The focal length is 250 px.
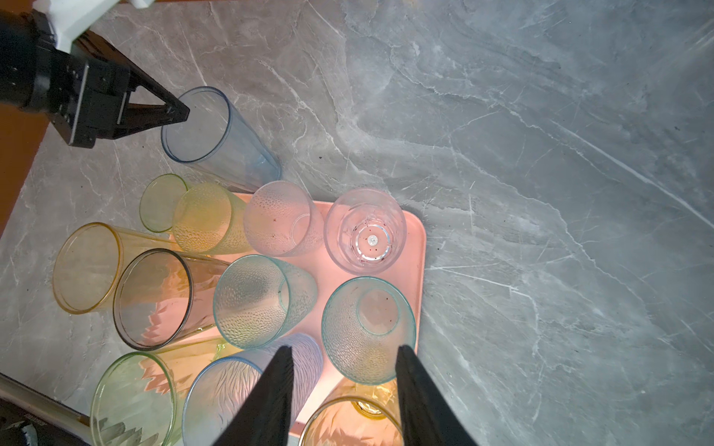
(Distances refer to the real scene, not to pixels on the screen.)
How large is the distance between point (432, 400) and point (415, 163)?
31.4cm

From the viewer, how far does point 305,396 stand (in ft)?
0.81

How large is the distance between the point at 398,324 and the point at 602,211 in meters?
0.29

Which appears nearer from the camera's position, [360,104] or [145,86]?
[145,86]

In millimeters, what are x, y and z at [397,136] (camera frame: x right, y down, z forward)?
(70, -110, 364)

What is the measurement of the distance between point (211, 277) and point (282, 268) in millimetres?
76

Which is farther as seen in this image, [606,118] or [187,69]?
[187,69]

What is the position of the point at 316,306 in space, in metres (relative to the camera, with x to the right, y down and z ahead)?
(-0.044, 0.111, 0.335)

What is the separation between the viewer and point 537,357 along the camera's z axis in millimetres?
278

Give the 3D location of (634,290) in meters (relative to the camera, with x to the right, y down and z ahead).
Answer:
(0.312, 0.075, 0.273)

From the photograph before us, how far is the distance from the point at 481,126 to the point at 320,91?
0.811 ft

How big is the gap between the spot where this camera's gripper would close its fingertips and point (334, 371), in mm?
255

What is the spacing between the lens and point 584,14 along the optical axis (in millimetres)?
348

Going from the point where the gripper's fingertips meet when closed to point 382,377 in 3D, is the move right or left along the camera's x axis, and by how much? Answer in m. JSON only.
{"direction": "right", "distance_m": 0.026}

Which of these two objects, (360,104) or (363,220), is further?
(360,104)

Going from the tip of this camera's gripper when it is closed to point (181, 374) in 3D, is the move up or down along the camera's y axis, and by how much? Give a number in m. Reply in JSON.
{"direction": "down", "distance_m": 0.077}

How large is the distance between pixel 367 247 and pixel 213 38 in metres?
0.48

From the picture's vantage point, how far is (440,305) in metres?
0.31

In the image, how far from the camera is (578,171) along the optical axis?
1.012 feet

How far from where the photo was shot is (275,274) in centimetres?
23.3

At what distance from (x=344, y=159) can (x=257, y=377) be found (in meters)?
0.27

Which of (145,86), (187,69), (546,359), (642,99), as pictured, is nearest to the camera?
(145,86)

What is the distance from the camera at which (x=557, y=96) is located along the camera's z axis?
33.2 cm

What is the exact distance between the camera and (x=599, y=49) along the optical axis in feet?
1.09

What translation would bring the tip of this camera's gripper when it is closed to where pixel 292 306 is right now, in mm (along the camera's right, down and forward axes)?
(-53, 25, 135)

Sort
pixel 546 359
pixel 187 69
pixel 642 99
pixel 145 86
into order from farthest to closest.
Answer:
1. pixel 187 69
2. pixel 642 99
3. pixel 546 359
4. pixel 145 86

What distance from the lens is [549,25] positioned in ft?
1.16
